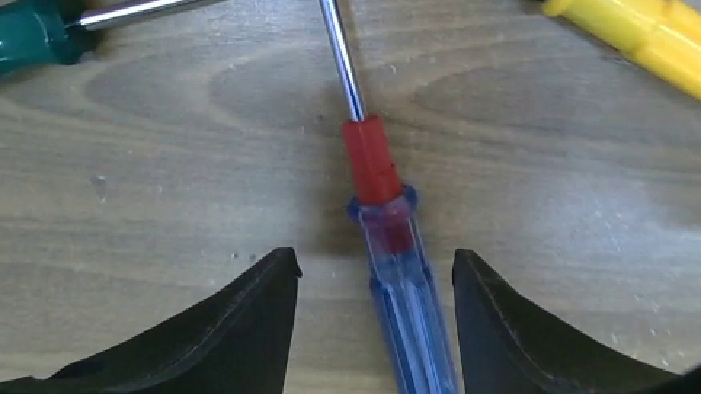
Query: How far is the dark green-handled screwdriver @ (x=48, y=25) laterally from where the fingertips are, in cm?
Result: That's 7.9 centimetres to the left.
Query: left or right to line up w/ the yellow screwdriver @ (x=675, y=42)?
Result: Confirmed: right.
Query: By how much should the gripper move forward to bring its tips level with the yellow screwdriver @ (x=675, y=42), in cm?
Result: About 3.4 centimetres along the axis.
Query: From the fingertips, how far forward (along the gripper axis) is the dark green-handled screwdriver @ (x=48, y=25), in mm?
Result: Around 39 millimetres forward.
